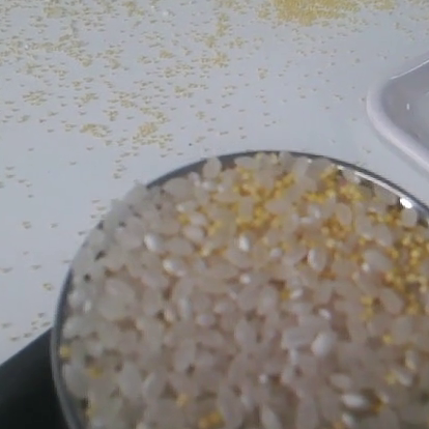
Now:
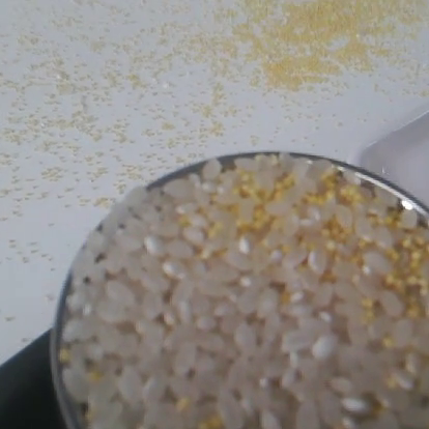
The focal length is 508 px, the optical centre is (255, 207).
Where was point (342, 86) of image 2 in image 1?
[360, 23]
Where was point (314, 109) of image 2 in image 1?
[329, 44]
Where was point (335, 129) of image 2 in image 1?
[352, 65]
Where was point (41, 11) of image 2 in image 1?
out of view
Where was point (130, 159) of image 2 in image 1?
[123, 86]
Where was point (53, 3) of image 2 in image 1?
out of view
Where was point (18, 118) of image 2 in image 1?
out of view
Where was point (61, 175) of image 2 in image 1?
[45, 99]
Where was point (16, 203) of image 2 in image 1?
out of view
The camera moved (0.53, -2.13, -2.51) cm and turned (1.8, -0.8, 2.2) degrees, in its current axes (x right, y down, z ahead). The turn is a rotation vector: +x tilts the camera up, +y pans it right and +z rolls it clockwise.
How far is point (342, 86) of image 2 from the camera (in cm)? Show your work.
In image 1: (360, 23)
Lens distortion: small
Without the rotation = (360, 23) rotated by (-1.8, 0.8, -2.2) degrees = (359, 36)
Disparity in y = 36 - 86 = -50 px
Pixels from centre = 36 - 207 = -171 px
Depth = (focal length * move down - pixels from centre * move ahead) / disparity = (508 * (-2.13) - (-171) * (-2.51)) / (-50) = (-1082.04 - 429.21) / (-50) = -1511.25 / (-50) = 30.2 cm
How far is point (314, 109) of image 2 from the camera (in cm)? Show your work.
In image 1: (329, 44)
Lens distortion: small
Without the rotation = (329, 44) rotated by (-1.8, 0.8, -2.2) degrees = (330, 58)
Disparity in y = 58 - 109 = -51 px
Pixels from centre = 58 - 207 = -149 px
Depth = (focal length * move down - pixels from centre * move ahead) / disparity = (508 * (-2.13) - (-149) * (-2.51)) / (-51) = (-1082.04 - 373.99) / (-51) = -1456.03 / (-51) = 28.5 cm
